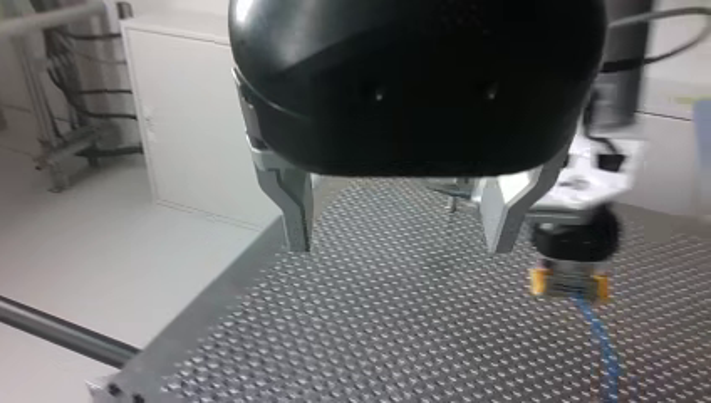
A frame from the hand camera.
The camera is 44.6 cm above the tabletop.
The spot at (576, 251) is 19.8 cm above the tabletop.
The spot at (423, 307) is 0.0 cm above the tabletop.
